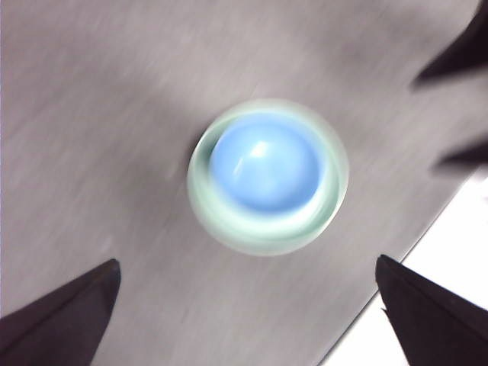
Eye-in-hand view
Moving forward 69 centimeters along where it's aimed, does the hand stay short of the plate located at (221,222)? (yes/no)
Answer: no
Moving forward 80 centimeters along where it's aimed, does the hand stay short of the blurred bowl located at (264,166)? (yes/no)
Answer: no
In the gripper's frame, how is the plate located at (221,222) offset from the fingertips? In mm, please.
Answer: left 38 millimeters, down 134 millimeters, forward 300 millimeters
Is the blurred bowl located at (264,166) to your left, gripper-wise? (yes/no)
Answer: no
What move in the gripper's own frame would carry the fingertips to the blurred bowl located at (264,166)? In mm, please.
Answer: right 20 millimeters, down 73 millimeters, forward 346 millimeters
